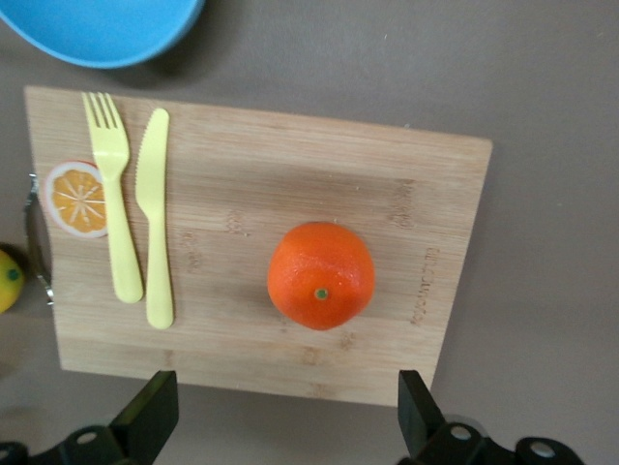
What side-to-side motion aligns the claw with the yellow fork @ (112, 203)? Reply in plain English.
Centering the tool tip on the yellow fork @ (112, 203) calls for a sideways translation of 138 mm left.

In the gripper's own coordinates, how far up or down is the yellow fork @ (112, 203) from its approach axis? Reply in plain English.
Measured in the wrist cam image, the yellow fork @ (112, 203)'s vertical distance from the end effector's aim line is 76 mm up.

Distance the end effector must still advance to come level with the yellow fork @ (112, 203)? Reply in plain English.
The axial distance from the jaws to the yellow fork @ (112, 203) is 118 mm.

